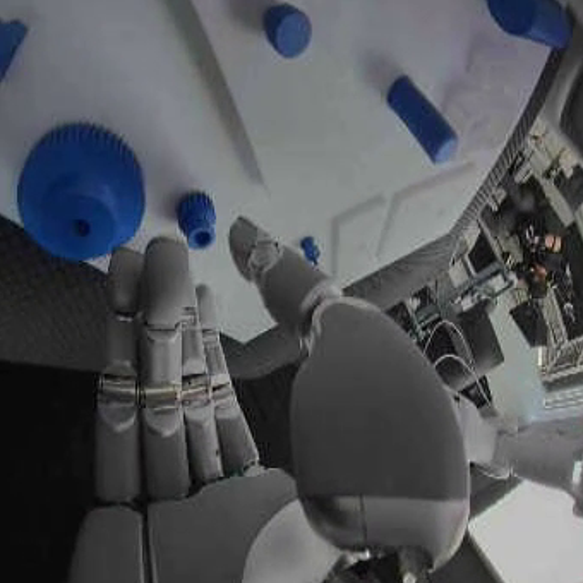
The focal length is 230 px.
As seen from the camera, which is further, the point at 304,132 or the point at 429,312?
the point at 429,312

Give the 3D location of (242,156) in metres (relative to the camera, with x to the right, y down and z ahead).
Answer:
(-0.024, -0.057, 0.114)

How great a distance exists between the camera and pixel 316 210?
6.96 inches

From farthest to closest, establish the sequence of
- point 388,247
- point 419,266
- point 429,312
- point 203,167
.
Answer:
1. point 429,312
2. point 419,266
3. point 388,247
4. point 203,167

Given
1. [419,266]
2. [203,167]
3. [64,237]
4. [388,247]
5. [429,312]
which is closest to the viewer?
[64,237]

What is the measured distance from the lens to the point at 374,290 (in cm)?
44.0

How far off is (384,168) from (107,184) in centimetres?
17.5

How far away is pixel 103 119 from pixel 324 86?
9.2 centimetres

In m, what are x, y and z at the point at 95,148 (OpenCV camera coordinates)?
(-0.071, -0.047, 0.062)

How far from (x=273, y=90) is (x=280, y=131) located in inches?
0.72

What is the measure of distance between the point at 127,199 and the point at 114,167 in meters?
0.014

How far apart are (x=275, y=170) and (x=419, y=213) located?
0.192 metres

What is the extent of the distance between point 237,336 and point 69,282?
0.238 meters

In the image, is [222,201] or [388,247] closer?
[222,201]

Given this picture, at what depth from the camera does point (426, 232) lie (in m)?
0.296

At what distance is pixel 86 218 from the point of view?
0.229 ft

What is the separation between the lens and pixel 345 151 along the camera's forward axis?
0.129 m

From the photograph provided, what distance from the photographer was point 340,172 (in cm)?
14.6

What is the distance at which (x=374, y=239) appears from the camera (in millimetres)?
248

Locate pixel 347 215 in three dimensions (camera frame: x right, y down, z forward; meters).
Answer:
(0.048, -0.053, 0.194)

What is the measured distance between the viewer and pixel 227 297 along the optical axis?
0.733 feet

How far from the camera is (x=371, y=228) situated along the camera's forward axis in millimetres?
224
